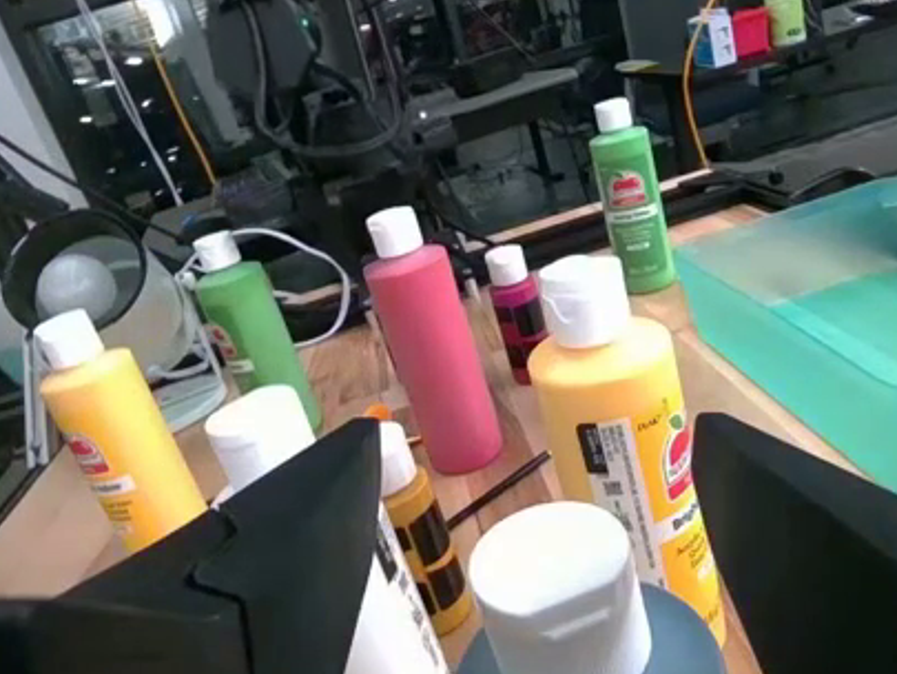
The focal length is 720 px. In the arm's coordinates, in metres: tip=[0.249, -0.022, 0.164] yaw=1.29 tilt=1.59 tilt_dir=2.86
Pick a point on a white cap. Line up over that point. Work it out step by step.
White cap: at (552, 579)
Where the gripper would land: (601, 609)
Gap right in the image: about -0.007 m
Gap up in the image: about 0.005 m
Image right, in the arm's axes = (cos(yaw), sin(yaw)) = (cos(1.29), sin(1.29)) = (0.277, 0.961)
Image up, in the arm's axes = (-sin(yaw), cos(yaw)) = (-0.961, 0.277)
Move = gap right * image right + gap up * image up = -0.007 * (0.277, 0.961) + 0.005 * (-0.961, 0.277) = (-0.007, -0.005) m
New position = tip + move = (0.249, -0.022) + (-0.007, -0.005) = (0.242, -0.027) m
Length of the move = sqrt((-0.007)^2 + (-0.005)^2) = 0.009 m
Lined up before the move (within 0.02 m)? 0.009 < 0.02, so yes
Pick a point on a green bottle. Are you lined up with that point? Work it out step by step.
Green bottle: at (249, 329)
Where the gripper would land: (601, 609)
Gap right in the image: about -0.204 m
Gap up in the image: about 0.379 m
Image right, in the arm's axes = (cos(yaw), sin(yaw)) = (cos(1.29), sin(1.29)) = (0.277, 0.961)
Image up, in the arm's axes = (-sin(yaw), cos(yaw)) = (-0.961, 0.277)
Move = gap right * image right + gap up * image up = -0.204 * (0.277, 0.961) + 0.379 * (-0.961, 0.277) = (-0.421, -0.091) m
New position = tip + move = (0.249, -0.022) + (-0.421, -0.091) = (-0.172, -0.113) m
Length of the move = sqrt((-0.421)^2 + (-0.091)^2) = 0.431 m
Lined up (within 0.02 m)? 0.431 >= 0.02, so no
